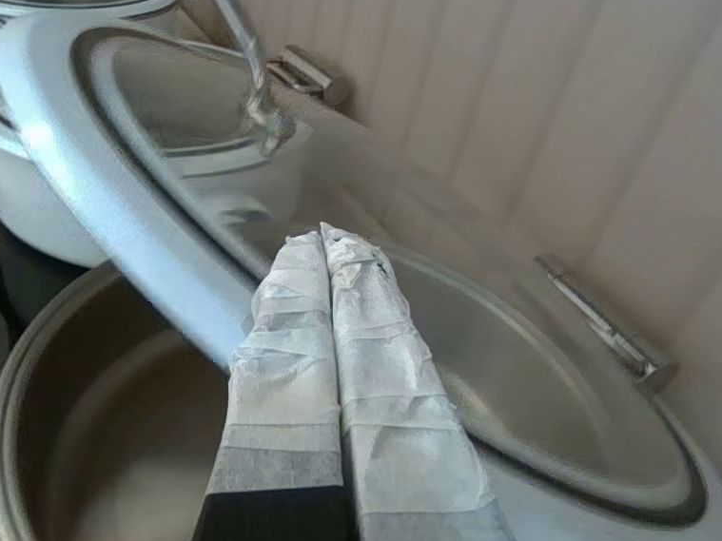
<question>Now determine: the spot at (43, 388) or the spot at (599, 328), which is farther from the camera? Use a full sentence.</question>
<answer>Comparing how far the spot at (43, 388) and the spot at (599, 328) are from the camera, the farther is the spot at (599, 328).</answer>
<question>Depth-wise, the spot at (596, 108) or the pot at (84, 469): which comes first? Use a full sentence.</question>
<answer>Out of the spot at (596, 108) and the pot at (84, 469), closest to the camera is the pot at (84, 469).</answer>
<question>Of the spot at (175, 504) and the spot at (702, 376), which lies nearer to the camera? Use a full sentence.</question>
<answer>Between the spot at (175, 504) and the spot at (702, 376), the one closer to the camera is the spot at (175, 504).</answer>
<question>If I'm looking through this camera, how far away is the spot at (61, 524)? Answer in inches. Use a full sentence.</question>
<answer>As far as I can tell, the spot at (61, 524) is 11.6 inches from the camera.</answer>
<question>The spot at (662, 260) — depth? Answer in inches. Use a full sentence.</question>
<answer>The z-distance from the camera to the spot at (662, 260) is 15.8 inches.</answer>
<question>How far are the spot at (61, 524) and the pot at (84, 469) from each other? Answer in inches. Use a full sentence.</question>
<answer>Between the spot at (61, 524) and the pot at (84, 469), the distance is 1.5 inches.</answer>
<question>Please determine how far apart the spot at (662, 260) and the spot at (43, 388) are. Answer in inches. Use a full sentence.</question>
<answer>Between the spot at (662, 260) and the spot at (43, 388), the distance is 14.7 inches.</answer>
